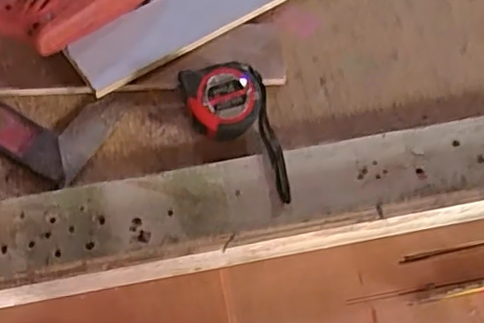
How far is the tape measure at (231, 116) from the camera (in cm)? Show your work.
Endpoints: (243, 64), (282, 203)
Actual span ≈ 13.0 cm
Apparent span = √((282 - 243)² + (203 - 64)²) = 144 px
Focal length ≈ 600 px
Distance from the camera = focal length · actual span / apparent span = 600 · 13.0 / 144 = 54.2 cm
